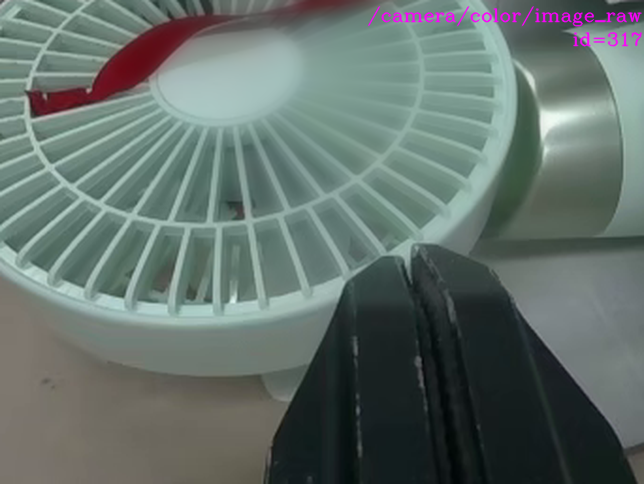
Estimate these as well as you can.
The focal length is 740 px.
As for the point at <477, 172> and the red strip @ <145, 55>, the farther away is the red strip @ <145, 55>.
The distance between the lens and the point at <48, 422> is 7.9 in.
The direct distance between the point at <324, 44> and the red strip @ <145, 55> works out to 1.6 in.
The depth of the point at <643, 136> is 7.1 in.
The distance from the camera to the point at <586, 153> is 7.1 in.
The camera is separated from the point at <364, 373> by 2.6 in.
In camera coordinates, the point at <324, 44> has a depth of 6.8 in.
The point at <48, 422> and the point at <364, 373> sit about 6.2 in from each other.
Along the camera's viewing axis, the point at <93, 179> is 6.0 in out.
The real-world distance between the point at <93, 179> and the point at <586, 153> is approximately 4.5 in.
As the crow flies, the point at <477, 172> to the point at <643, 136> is 2.5 in.
